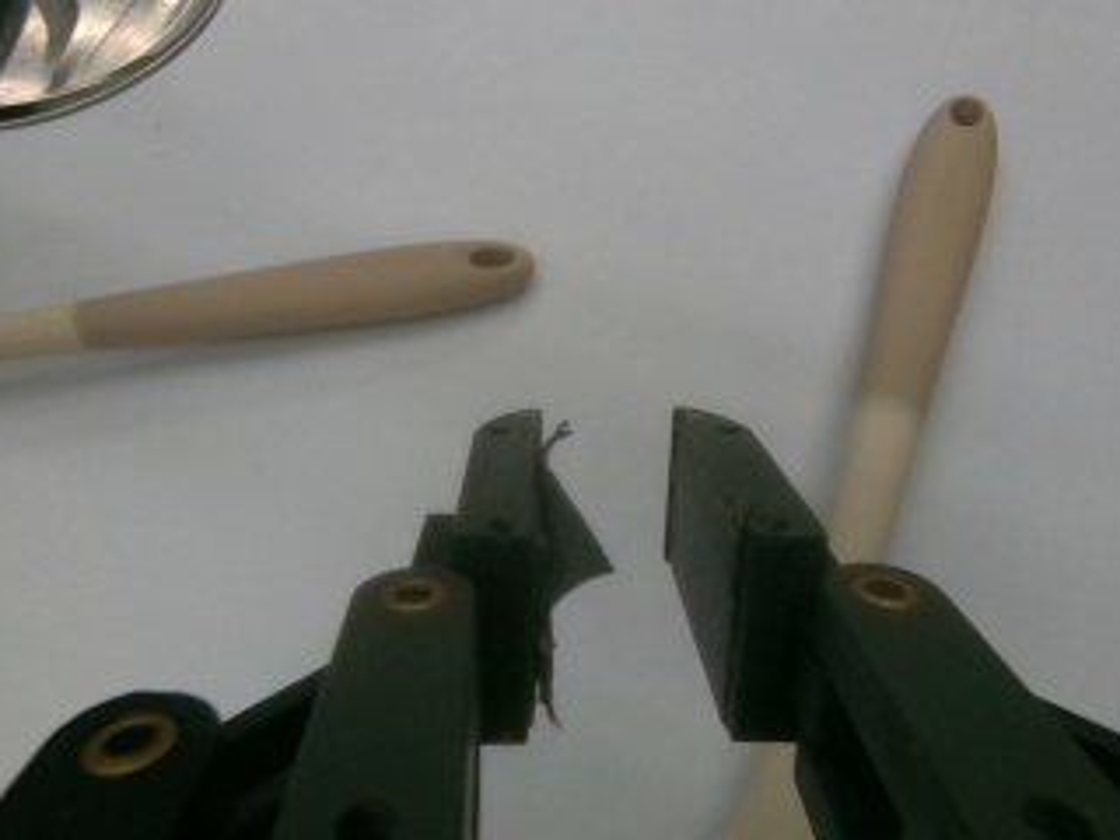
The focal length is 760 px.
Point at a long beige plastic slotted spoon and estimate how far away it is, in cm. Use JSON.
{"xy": [407, 281], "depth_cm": 21.1}
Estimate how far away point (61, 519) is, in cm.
19.5
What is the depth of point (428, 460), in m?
0.195
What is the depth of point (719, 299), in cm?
21.1
